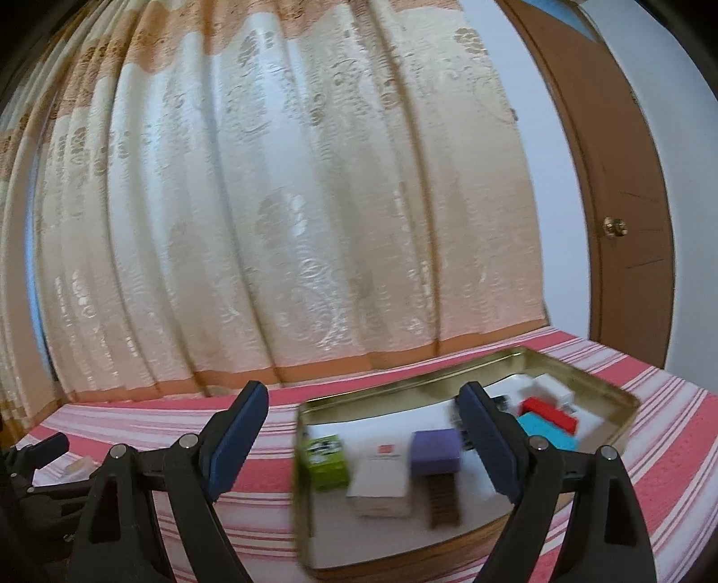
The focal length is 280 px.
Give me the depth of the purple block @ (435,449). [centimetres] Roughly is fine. 19
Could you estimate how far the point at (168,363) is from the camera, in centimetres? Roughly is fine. 39
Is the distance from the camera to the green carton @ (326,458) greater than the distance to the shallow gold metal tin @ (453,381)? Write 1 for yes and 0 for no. 0
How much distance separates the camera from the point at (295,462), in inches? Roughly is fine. 7
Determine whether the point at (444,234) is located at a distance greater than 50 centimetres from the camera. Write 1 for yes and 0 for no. 0
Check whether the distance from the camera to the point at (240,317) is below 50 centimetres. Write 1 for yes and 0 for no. 1
